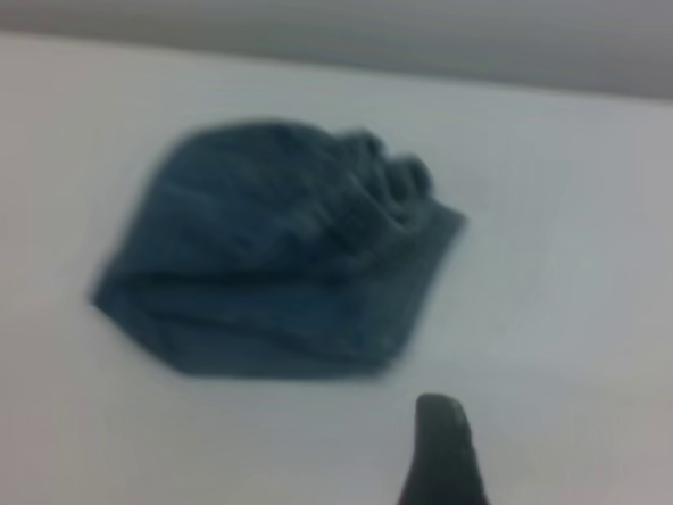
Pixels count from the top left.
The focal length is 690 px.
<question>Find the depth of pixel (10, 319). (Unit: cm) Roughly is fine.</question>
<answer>56 cm</answer>
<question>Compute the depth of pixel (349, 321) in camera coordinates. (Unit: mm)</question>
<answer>557 mm</answer>
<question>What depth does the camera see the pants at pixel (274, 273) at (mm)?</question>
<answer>575 mm</answer>
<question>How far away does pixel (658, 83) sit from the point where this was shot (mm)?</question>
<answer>824 mm</answer>
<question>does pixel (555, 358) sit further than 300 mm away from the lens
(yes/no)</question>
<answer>yes</answer>
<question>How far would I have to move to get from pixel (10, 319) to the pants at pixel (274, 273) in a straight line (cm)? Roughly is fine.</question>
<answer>22 cm</answer>
